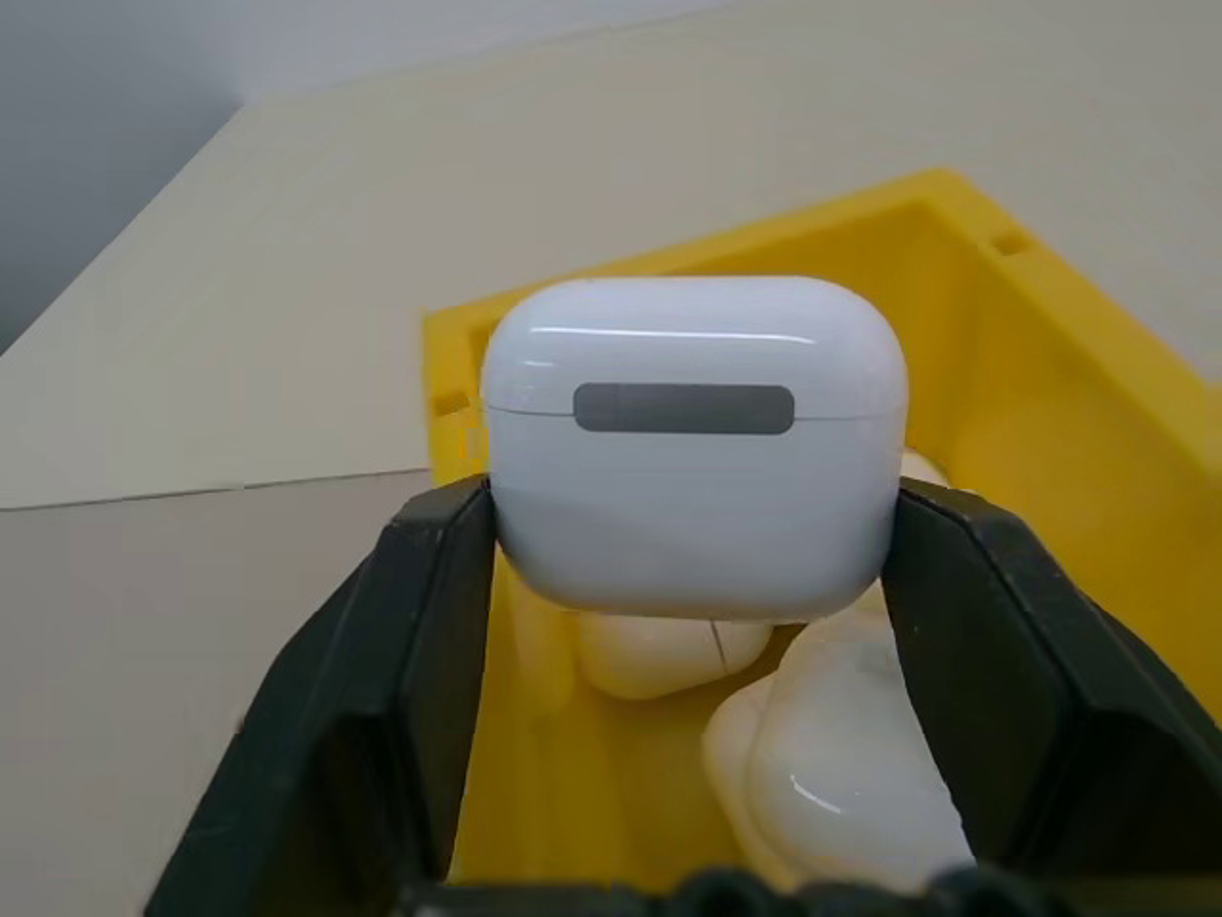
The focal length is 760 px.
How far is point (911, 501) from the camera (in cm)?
8.9
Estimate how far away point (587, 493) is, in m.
0.089
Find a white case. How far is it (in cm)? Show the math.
Pixel: (690, 442)
Edges: (489, 449), (904, 449)
Span in the image = 904 − 489 = 415 px
True span ≈ 4.9 cm
Depth = focal length × true span ÷ span in the image = 760 × 4.9 ÷ 415 = 9.0 cm
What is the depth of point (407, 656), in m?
0.063
